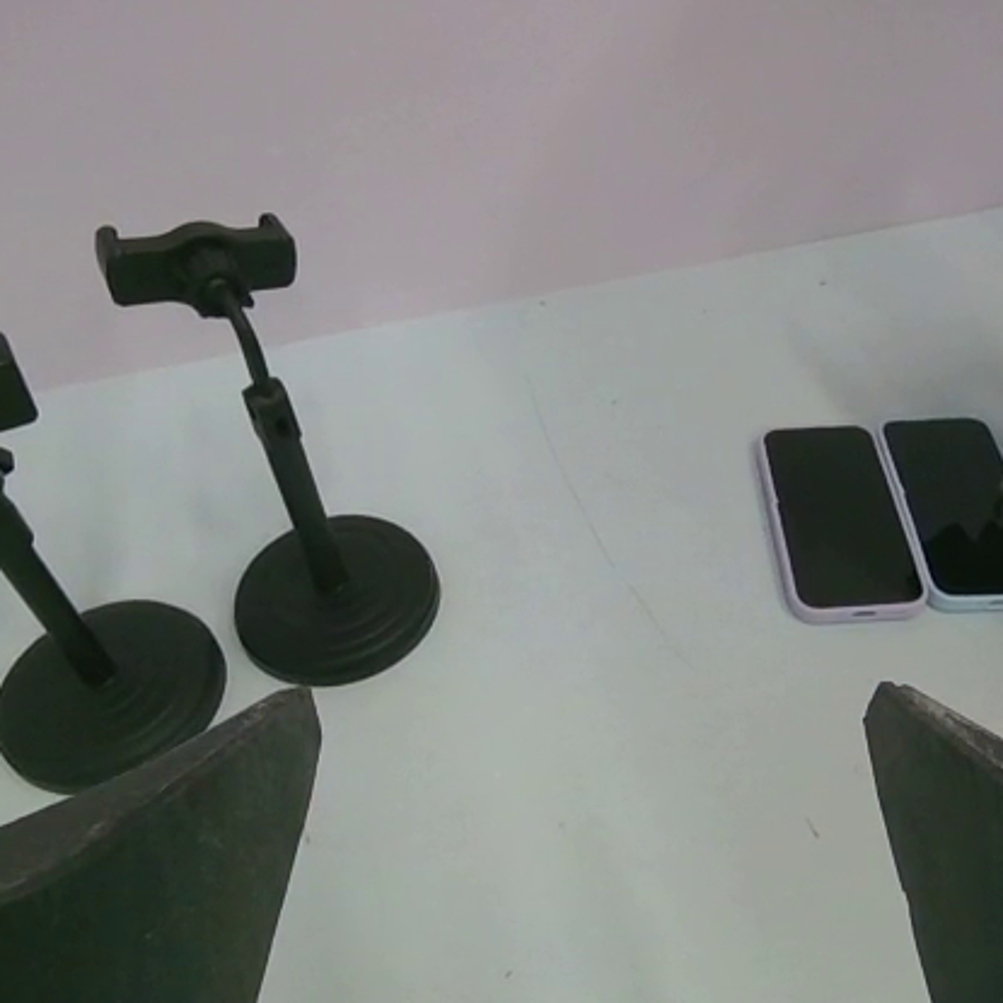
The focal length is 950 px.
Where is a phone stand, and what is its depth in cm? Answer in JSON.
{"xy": [341, 598], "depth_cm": 51.1}
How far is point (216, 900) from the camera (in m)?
0.108
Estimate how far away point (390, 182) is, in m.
0.621
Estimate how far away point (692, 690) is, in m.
0.491
